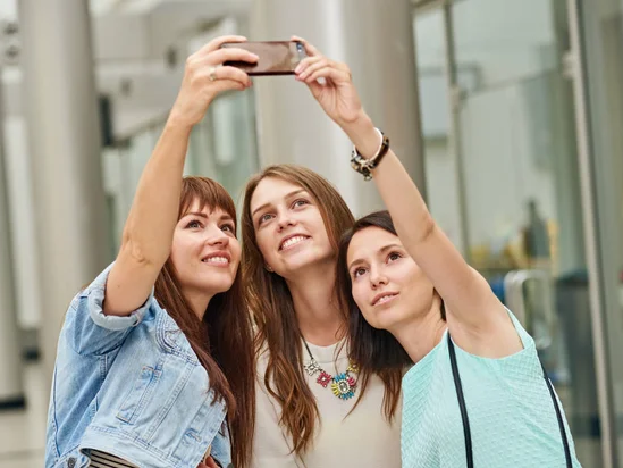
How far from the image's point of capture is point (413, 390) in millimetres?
2521

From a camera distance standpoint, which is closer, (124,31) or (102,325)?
(102,325)

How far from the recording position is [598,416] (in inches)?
239

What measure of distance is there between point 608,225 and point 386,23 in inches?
99.5

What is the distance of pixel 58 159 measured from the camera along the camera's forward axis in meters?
9.25

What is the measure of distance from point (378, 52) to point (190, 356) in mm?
1731

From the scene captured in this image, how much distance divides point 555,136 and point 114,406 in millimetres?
4541

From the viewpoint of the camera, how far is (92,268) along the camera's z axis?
951cm

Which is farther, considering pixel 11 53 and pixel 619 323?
pixel 11 53

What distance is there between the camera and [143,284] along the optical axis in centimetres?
225

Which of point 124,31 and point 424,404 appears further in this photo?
point 124,31

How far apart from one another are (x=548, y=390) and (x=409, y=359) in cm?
69

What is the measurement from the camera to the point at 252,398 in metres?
2.94

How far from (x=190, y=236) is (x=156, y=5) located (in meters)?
11.7

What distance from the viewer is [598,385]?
19.6 ft

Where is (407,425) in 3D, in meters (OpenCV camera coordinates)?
(0.24, 0.47, 2.52)

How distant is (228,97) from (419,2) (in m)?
5.10

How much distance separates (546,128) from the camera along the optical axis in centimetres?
639

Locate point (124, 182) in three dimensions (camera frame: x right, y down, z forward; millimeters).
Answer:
(-3072, -847, 16911)

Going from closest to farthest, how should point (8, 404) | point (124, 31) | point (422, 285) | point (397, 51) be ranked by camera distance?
point (422, 285) < point (397, 51) < point (8, 404) < point (124, 31)

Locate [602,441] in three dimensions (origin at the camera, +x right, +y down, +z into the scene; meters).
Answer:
(1.70, 1.21, 6.02)

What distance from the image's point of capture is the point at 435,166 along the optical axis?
730 cm

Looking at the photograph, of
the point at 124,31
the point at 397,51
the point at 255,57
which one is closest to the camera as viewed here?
the point at 255,57
